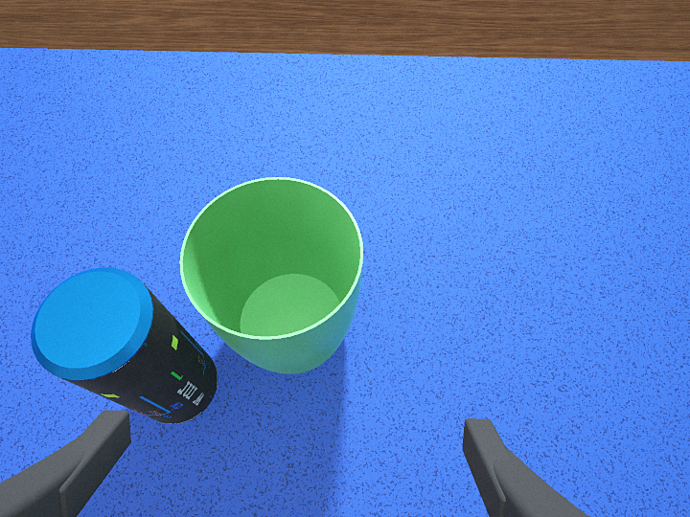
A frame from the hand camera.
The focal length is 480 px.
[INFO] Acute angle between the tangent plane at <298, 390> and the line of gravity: 90 deg
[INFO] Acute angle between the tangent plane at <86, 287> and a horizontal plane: 0 deg
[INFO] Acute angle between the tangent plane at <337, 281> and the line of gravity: 10 deg
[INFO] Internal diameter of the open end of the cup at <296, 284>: 9 cm
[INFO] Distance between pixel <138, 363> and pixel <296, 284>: 15 cm
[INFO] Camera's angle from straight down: 27 deg
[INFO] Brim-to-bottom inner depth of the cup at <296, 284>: 11 cm
